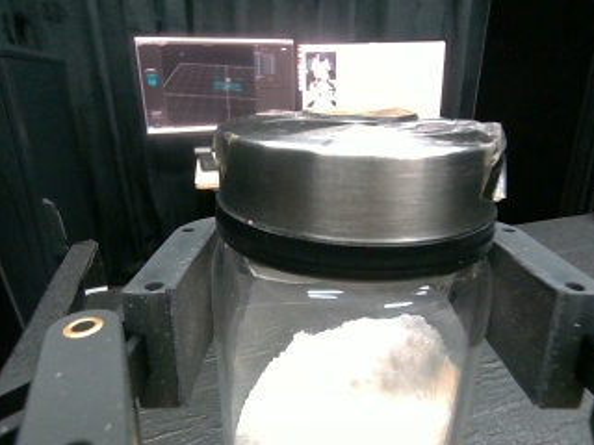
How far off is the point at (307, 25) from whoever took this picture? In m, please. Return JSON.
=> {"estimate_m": 2.011}
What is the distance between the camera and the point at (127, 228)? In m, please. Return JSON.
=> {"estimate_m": 2.106}
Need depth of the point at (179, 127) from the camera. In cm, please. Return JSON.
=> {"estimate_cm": 179.5}
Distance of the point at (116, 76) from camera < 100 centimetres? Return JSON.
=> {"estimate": false}
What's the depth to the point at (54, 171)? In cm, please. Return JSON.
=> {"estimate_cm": 155.9}
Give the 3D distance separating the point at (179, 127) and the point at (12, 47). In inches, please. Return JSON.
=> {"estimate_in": 25.6}
